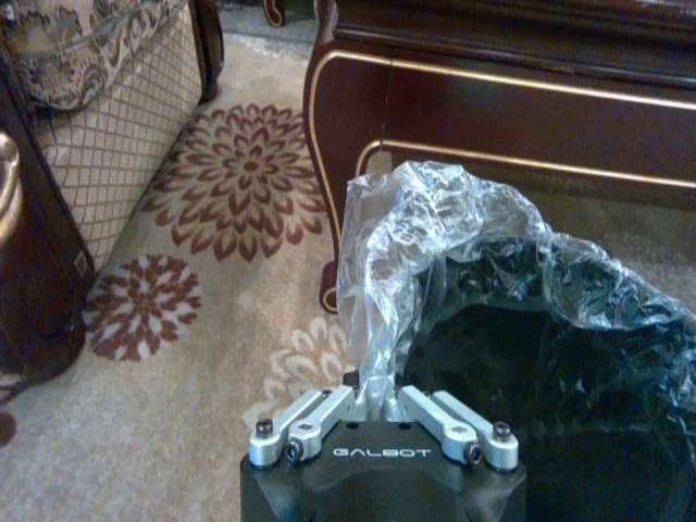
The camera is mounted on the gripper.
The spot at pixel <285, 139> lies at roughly 1123 mm from the camera.
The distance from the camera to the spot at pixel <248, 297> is 762 mm.
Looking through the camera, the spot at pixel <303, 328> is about 730 mm away.
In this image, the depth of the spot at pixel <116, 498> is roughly 526 mm.
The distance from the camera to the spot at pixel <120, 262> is 780 mm.
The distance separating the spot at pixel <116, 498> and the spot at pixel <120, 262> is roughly 403 mm.
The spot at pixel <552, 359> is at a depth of 245 mm.
